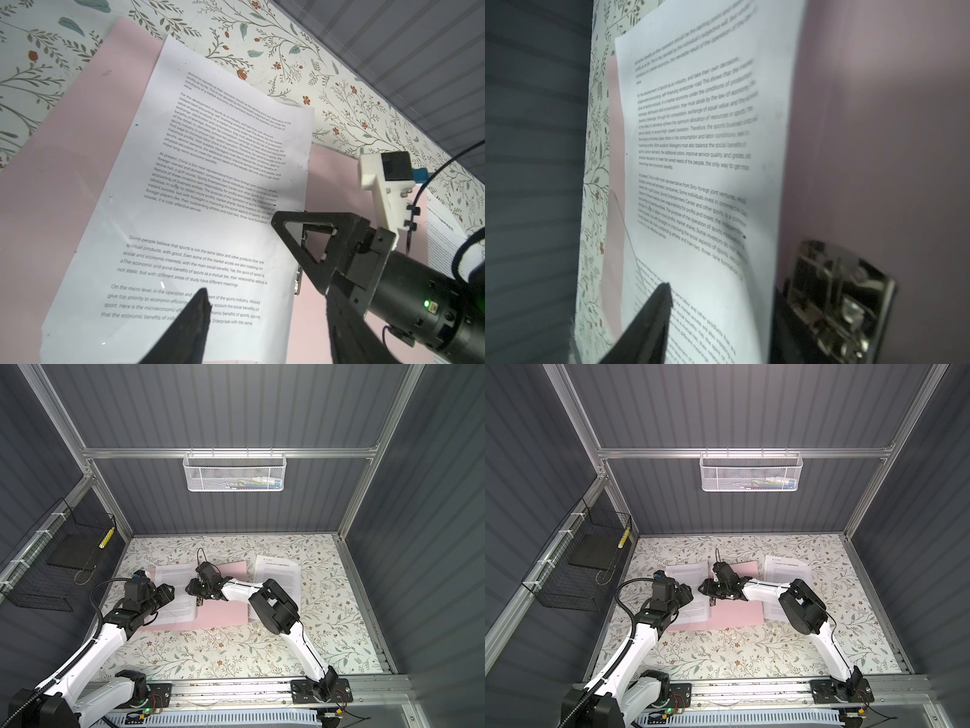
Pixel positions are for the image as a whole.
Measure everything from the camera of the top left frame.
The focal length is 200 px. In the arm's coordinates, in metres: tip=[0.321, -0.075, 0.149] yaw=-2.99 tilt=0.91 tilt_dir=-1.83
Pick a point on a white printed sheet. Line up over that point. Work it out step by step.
White printed sheet: pixel (196, 188)
Where the gripper would land: (204, 279)
Gap right in the picture ~ -0.017 m
Gap up in the picture ~ 0.087 m
Picture right, in the arm's axes = (cos(yaw), sin(yaw)) = (cos(-2.99), sin(-2.99)) = (-0.989, -0.151)
Picture up, in the arm's axes = (-sin(yaw), cos(yaw)) = (0.151, -0.989)
Move = gap right * picture right + gap up * picture up = -0.017 * (-0.989, -0.151) + 0.087 * (0.151, -0.989) = (0.030, -0.083) m
Target = tip + move = (0.321, -0.075) + (0.030, -0.083) = (0.351, -0.158) m
Length of the move = sqrt(0.030**2 + (-0.083)**2) = 0.088 m
Already lined up (within 0.02 m)? 0.088 >= 0.02, so no
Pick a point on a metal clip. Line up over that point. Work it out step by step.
Metal clip: pixel (299, 281)
Where the gripper would land: (204, 279)
Gap right in the picture ~ 0.115 m
Gap up in the picture ~ -0.006 m
Picture right, in the arm's axes = (cos(yaw), sin(yaw)) = (cos(-2.99), sin(-2.99)) = (-0.989, -0.151)
Picture up, in the arm's axes = (-sin(yaw), cos(yaw)) = (0.151, -0.989)
Move = gap right * picture right + gap up * picture up = 0.115 * (-0.989, -0.151) + (-0.006) * (0.151, -0.989) = (-0.115, -0.011) m
Target = tip + move = (0.321, -0.075) + (-0.115, -0.011) = (0.206, -0.086) m
Length of the move = sqrt((-0.115)**2 + (-0.011)**2) = 0.116 m
Already lined up (within 0.02 m)? 0.116 >= 0.02, so no
